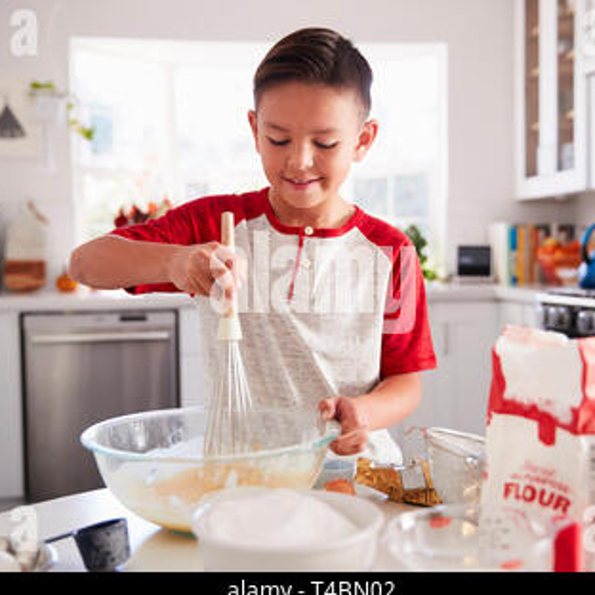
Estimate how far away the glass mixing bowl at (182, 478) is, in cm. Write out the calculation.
Edge pixels: (94, 458), (329, 440)
Actual span ≈ 22.5 cm
Apparent span = √((329 − 94)² + (458 − 440)²) = 236 px
Focal length ≈ 770 px
Distance from the camera = focal length × actual span / apparent span = 770 × 22.5 / 236 = 73.4 cm
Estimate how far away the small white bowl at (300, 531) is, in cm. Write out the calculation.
Edge pixels: (192, 529), (382, 529)
Actual span ≈ 13.5 cm
Apparent span = 382 − 192 = 190 px
Distance from the camera = focal length × actual span / apparent span = 770 × 13.5 / 190 = 54.7 cm
